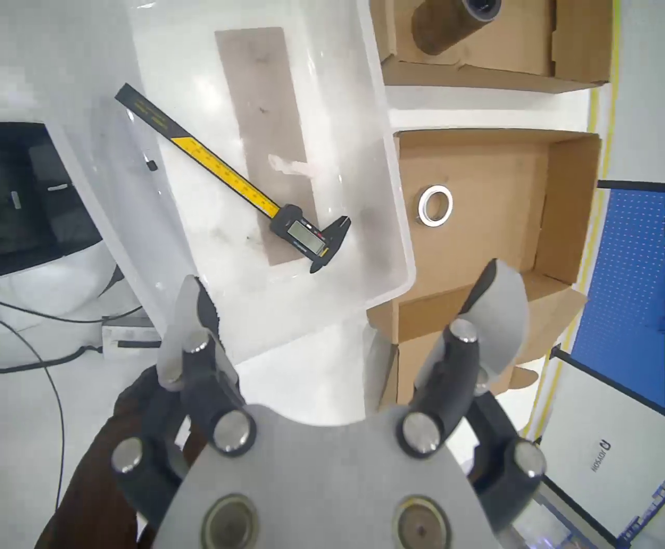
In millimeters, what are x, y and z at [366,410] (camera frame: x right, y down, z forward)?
(55, 224, 380)

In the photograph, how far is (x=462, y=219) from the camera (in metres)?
0.333

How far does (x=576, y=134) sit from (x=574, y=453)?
3144 mm

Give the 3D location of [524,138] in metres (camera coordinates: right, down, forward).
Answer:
(0.238, -0.156, 0.292)

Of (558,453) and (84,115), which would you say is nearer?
(84,115)

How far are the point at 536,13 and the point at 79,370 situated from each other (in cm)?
149.6

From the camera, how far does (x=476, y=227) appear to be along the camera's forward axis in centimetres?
34.5

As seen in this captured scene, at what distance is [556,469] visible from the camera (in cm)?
217.2

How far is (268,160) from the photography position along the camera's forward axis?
0.238 meters

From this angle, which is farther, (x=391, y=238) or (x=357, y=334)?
(x=357, y=334)

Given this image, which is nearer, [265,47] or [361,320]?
[265,47]

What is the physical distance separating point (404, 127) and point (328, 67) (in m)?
0.102

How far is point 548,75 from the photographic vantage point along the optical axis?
0.310 meters

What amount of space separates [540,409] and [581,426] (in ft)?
1.102

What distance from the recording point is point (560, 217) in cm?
35.6

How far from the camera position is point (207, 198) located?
0.760 feet

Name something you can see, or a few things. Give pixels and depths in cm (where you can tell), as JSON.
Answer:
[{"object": "clear bin", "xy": [387, 155]}, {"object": "caliper", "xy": [233, 184], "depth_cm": 22.7}]

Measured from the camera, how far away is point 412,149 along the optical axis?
28.2cm
